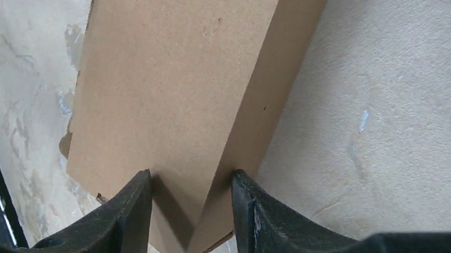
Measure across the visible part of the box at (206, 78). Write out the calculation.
Physical span ≈ 10.3 cm
Edges: (87, 30), (281, 109)
Span in pixels = √((281 − 87)² + (109 − 30)²) = 209 px
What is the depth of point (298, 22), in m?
0.13
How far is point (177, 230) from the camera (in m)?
0.14
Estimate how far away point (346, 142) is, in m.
0.15
